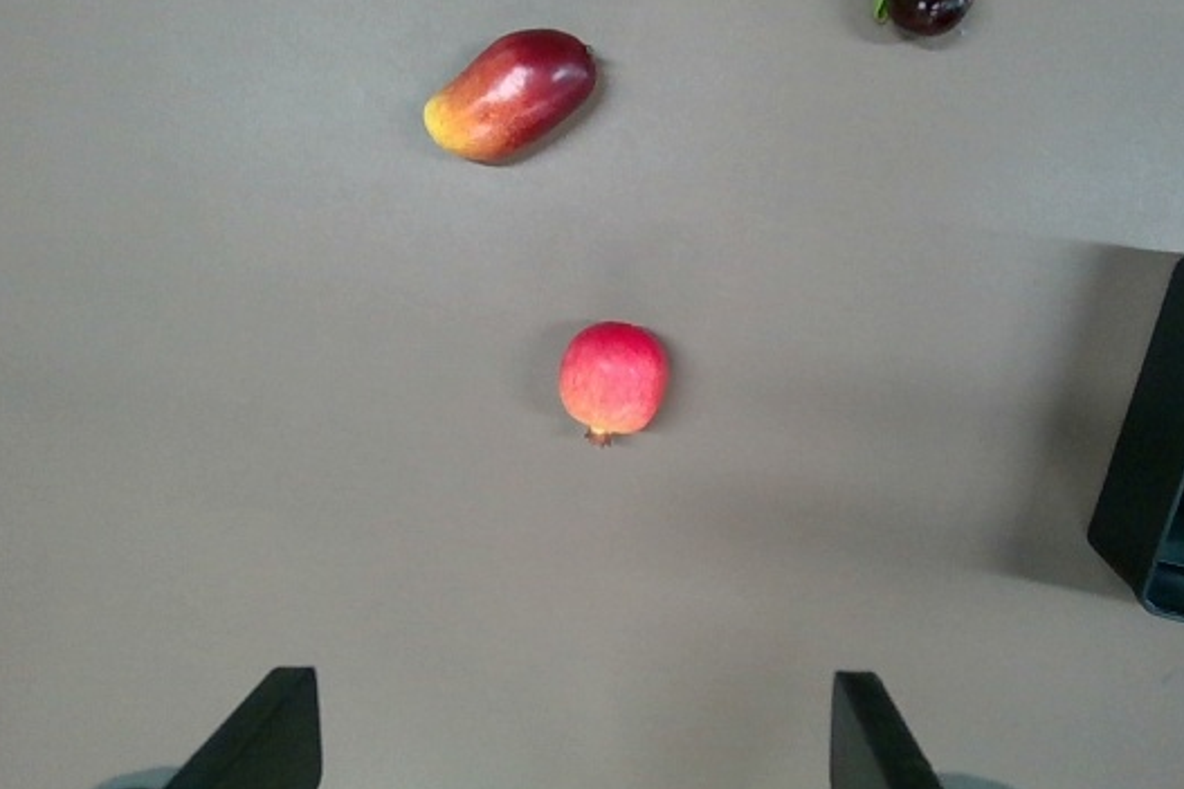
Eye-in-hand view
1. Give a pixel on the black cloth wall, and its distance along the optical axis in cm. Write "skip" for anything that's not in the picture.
skip
